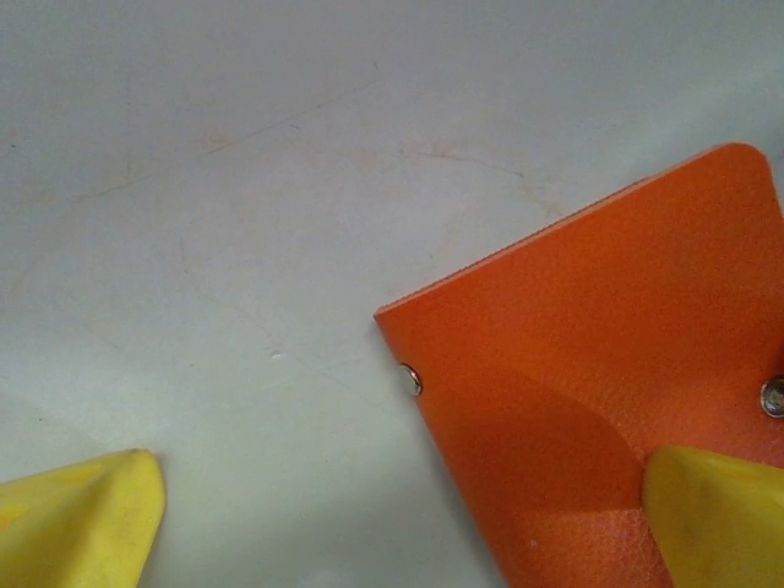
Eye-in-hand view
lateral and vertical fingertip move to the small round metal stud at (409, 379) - 0.002 metres right, 0.019 metres up
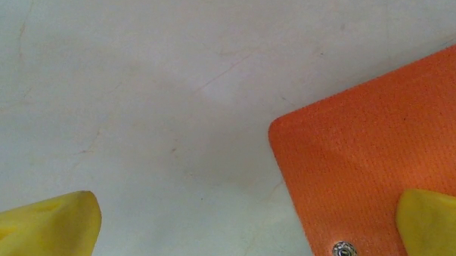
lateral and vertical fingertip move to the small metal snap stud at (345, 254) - 0.034 metres right, 0.022 metres down
